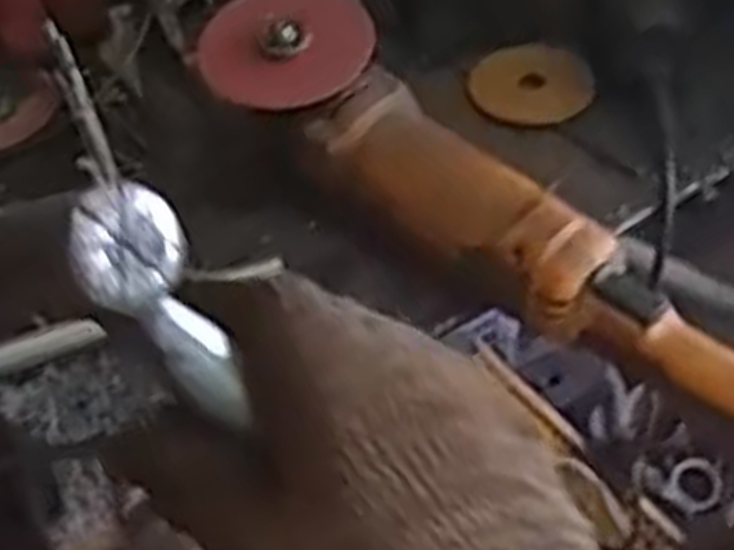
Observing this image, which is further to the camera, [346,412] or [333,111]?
[333,111]

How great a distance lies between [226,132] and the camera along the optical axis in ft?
2.407

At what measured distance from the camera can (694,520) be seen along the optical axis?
4.944 ft

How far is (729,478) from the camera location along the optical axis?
150.0 centimetres

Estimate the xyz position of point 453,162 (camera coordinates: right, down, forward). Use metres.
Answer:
(0.047, -0.061, 0.688)

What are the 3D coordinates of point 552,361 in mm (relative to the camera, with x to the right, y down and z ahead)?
(240, 113, 1646)

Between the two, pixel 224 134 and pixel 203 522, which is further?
pixel 224 134

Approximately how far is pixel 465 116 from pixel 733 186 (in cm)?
122.0

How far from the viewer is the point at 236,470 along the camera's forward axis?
337mm

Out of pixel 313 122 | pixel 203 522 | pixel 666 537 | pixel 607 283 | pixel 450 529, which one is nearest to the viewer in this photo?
pixel 450 529

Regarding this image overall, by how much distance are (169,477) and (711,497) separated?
1.265m

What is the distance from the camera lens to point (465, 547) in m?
0.305

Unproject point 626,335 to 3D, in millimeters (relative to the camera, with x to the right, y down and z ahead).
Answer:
(126, 29, 620)

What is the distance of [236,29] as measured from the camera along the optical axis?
702mm

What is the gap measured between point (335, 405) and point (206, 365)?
0.119 feet

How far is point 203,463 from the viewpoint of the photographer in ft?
1.118

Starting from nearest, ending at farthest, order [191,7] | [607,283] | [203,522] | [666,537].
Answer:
[203,522]
[607,283]
[191,7]
[666,537]

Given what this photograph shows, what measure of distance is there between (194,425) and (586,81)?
1.642 ft

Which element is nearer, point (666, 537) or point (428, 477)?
point (428, 477)

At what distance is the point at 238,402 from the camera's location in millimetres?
334

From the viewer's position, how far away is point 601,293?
61.6cm

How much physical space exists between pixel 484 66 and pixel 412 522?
521 mm
